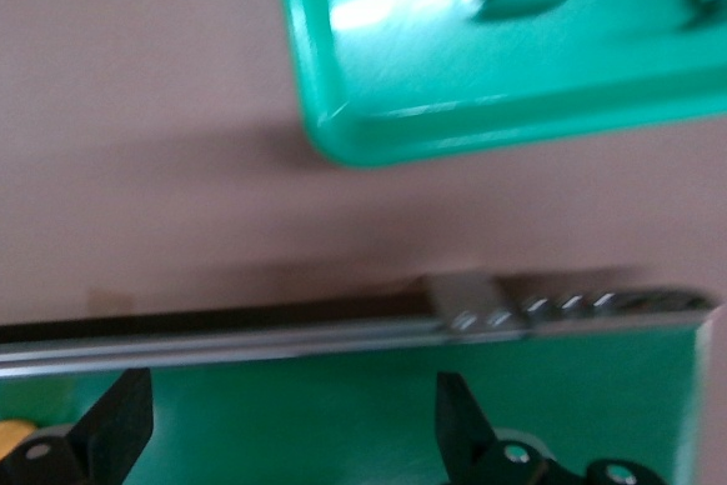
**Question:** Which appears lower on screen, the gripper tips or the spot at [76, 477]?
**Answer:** the spot at [76, 477]

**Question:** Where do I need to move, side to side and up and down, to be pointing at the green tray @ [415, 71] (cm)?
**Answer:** 5.5 right, then 11.9 up

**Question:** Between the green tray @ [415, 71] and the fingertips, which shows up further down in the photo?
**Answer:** the fingertips

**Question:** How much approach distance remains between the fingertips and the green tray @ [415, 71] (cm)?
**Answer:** 9.4

